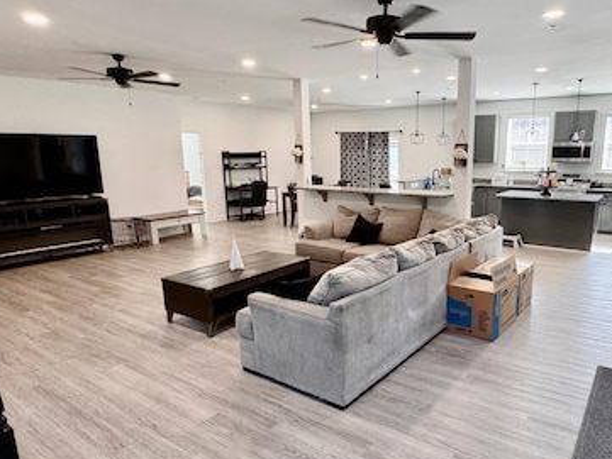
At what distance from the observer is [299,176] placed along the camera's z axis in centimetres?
740

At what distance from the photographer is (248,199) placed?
10717 mm

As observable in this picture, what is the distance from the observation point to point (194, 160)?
12.5 meters

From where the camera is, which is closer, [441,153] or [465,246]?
[465,246]

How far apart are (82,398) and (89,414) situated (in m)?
0.23

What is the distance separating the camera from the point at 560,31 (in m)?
3.90

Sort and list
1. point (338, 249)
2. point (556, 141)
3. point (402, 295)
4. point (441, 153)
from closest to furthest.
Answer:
1. point (402, 295)
2. point (338, 249)
3. point (556, 141)
4. point (441, 153)

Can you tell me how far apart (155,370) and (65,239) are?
4912mm

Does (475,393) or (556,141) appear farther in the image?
(556,141)

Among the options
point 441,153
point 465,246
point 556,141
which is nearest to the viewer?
point 465,246

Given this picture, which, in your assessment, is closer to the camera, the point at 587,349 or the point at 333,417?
the point at 333,417

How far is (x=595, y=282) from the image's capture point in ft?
15.8

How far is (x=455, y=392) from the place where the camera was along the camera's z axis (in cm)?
275

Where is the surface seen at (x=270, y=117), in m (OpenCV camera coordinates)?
(-0.79, -2.92, 11.62)

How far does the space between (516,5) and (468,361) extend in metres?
2.93

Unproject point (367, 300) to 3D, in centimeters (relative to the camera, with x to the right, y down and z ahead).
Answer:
(42, 47, 273)

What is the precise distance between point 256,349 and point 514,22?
3.65 m

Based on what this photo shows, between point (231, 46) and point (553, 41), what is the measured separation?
11.6ft

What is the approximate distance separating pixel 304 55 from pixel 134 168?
14.9 ft

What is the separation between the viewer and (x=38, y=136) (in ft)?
23.2

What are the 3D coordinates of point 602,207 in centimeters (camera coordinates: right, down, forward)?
(599, -45, 767)

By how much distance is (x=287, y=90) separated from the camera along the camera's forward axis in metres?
8.27

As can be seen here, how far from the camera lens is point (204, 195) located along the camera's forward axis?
10.5 metres
